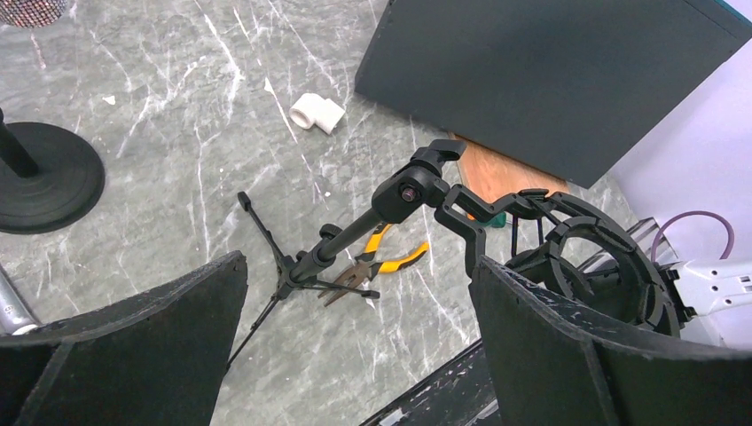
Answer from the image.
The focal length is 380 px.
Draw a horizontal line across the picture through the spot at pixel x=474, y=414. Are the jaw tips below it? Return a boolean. false
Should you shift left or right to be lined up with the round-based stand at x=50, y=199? left
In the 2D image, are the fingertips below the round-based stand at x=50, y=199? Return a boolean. true
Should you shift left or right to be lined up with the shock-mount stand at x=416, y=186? right
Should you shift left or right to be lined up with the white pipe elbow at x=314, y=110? left
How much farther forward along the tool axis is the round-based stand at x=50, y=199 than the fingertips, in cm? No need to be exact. 15cm
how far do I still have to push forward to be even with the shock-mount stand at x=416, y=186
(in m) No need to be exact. 0.04m
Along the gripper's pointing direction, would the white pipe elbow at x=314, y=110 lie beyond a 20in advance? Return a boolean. false
